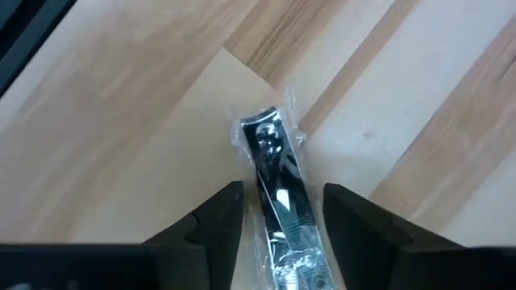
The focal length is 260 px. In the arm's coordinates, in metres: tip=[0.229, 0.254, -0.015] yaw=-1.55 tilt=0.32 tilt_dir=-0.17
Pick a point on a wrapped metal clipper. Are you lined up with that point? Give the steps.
Wrapped metal clipper: at (276, 193)
Where the gripper would land: (283, 190)
Error right in the image ≈ -0.003 m
Error up in the image ≈ 0.000 m
Image right, in the arm's axes = (cos(yaw), sin(yaw)) = (cos(-1.55), sin(-1.55)) = (0.021, -1.000)
Image up, in the arm's axes = (-sin(yaw), cos(yaw)) = (1.000, 0.021)
Move = error right × image right + error up × image up = -0.003 × (0.021, -1.000) + 0.000 × (1.000, 0.021) = (0.000, 0.003) m
Target = tip + move = (0.229, 0.254) + (0.000, 0.003) = (0.229, 0.257) m
Length of the move = √(0.000² + 0.003²) = 0.003 m
Lined up (within 0.02 m)? 0.003 < 0.02, so yes
